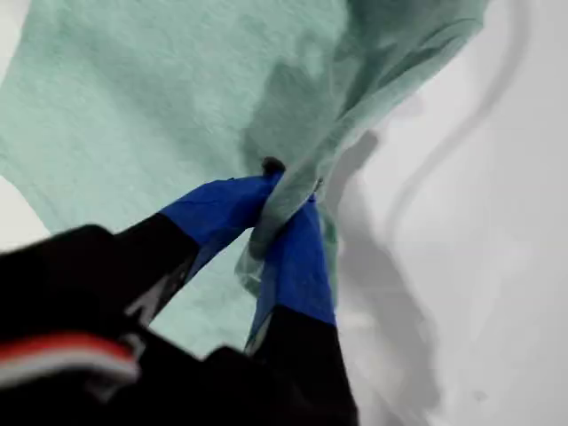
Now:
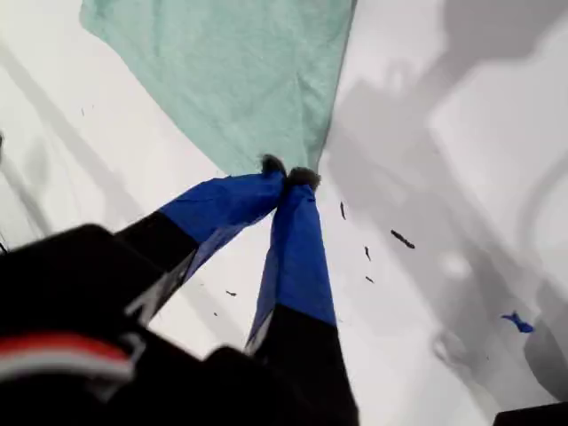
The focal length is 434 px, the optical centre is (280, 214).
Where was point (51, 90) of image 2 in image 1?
out of view
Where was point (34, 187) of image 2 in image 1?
out of view
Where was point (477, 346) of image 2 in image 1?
out of view
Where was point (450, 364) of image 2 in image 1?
out of view
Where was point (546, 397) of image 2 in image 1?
out of view
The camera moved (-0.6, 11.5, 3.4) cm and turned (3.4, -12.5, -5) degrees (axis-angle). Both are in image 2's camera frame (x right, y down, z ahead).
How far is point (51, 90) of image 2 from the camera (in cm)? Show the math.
In image 1: out of view, so can't triangulate
Depth by eye ≈ 45.0 cm
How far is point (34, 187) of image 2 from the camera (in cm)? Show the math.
In image 1: out of view, so can't triangulate
Depth by eye ≈ 52.7 cm
